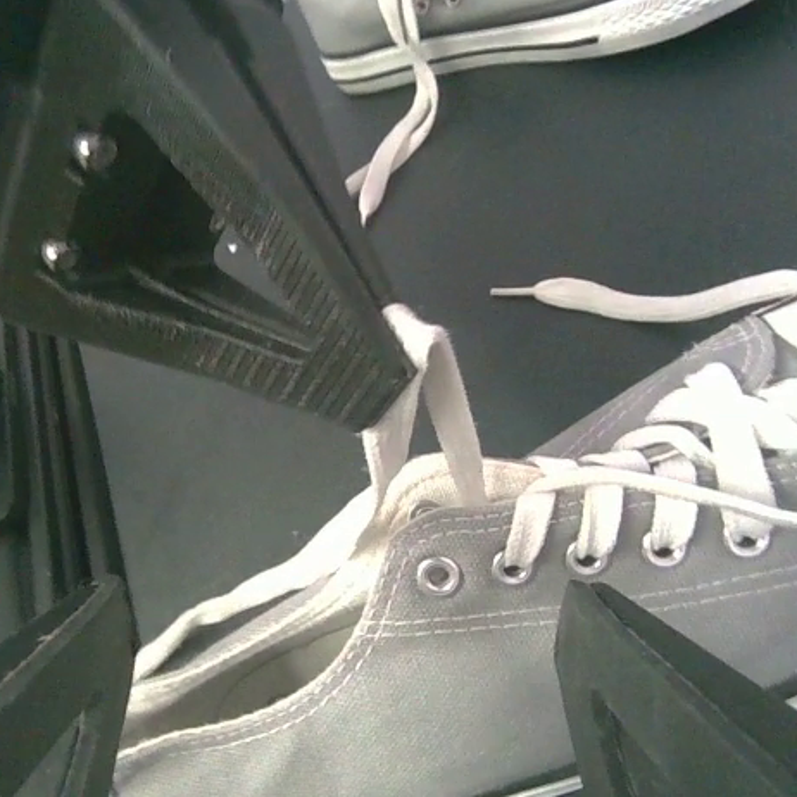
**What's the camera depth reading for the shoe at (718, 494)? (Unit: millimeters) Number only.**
138

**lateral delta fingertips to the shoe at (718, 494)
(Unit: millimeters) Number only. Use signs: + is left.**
-77

